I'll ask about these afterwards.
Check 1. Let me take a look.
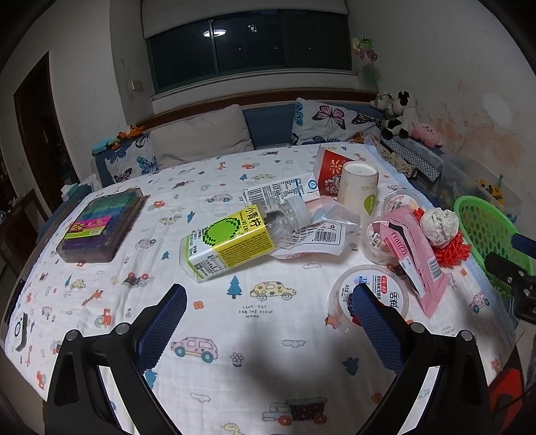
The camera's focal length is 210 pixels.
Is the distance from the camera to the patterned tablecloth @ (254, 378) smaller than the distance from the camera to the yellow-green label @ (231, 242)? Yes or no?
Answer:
yes
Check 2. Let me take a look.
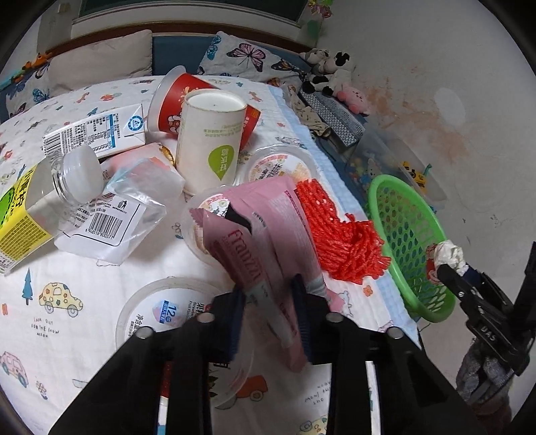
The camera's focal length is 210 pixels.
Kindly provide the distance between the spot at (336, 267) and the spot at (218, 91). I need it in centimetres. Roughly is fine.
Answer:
around 18 centimeters
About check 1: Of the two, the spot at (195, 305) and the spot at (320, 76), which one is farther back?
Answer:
the spot at (320, 76)
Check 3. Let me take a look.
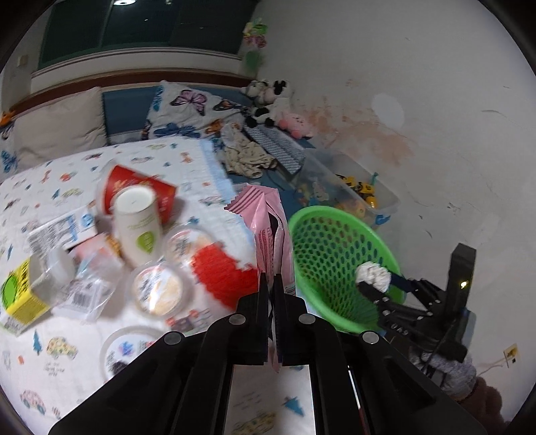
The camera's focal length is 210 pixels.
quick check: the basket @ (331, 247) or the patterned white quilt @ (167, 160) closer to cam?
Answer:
the patterned white quilt
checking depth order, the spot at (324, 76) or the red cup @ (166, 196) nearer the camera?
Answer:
the red cup @ (166, 196)
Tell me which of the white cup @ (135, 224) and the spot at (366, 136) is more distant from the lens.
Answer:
the spot at (366, 136)
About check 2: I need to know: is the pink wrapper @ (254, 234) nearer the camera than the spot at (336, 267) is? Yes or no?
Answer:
yes
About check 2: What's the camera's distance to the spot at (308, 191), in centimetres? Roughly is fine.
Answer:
around 17 centimeters
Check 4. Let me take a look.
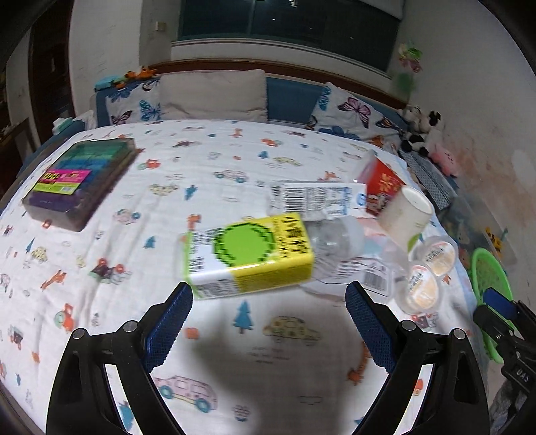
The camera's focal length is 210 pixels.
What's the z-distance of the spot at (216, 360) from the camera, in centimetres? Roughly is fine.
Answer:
around 14 centimeters
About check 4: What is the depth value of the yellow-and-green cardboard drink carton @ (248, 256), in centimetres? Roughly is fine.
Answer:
around 15 centimeters
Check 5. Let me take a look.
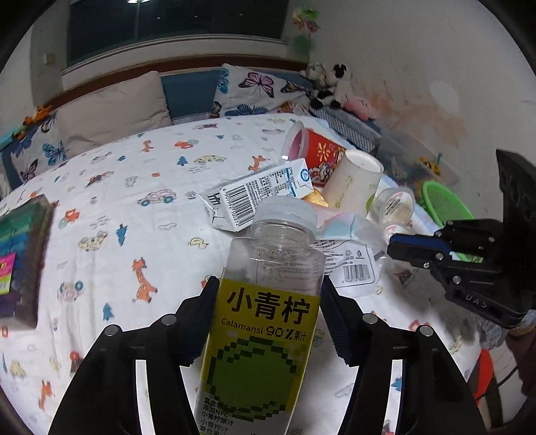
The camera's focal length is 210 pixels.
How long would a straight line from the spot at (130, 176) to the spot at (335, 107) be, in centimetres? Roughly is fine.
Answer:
around 123 centimeters
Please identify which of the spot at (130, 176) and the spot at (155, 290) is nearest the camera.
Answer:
the spot at (155, 290)
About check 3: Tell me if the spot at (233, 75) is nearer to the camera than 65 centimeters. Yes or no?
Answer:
no
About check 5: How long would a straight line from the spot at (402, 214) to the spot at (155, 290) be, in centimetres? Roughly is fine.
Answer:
around 32 centimeters
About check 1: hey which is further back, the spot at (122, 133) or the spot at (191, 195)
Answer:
the spot at (122, 133)
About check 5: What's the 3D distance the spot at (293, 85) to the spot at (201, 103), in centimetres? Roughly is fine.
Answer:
around 56 centimeters
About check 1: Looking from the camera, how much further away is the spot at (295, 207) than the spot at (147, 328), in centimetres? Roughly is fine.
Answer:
around 17 centimeters
